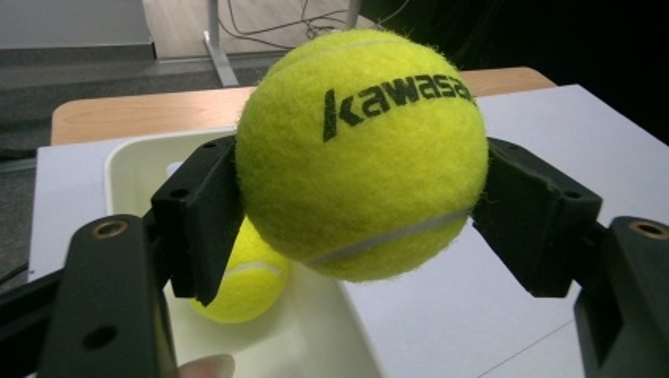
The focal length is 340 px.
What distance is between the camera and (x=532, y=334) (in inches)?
10.47

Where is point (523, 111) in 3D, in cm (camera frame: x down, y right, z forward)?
(-12.0, 29.3, 52.3)

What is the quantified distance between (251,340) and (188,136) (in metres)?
0.139

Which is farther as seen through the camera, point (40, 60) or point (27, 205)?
point (40, 60)

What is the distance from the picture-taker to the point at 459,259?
0.304 m

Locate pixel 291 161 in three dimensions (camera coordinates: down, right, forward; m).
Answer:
(-0.006, -0.010, 0.079)

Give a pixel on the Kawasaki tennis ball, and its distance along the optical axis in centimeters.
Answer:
[362, 155], 7.4 centimeters

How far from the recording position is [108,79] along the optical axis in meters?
1.444

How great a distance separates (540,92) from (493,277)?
1.420 feet

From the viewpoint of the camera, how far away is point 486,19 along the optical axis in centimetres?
146.9

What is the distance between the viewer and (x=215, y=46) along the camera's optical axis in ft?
5.508

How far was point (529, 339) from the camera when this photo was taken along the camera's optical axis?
0.861 ft

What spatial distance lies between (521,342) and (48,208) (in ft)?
1.249

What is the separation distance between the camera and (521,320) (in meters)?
0.273

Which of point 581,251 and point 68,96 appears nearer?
point 581,251

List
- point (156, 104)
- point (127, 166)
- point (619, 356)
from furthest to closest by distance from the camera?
point (156, 104) > point (127, 166) > point (619, 356)

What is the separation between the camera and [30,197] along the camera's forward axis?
1033mm

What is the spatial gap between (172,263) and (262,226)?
0.024 metres
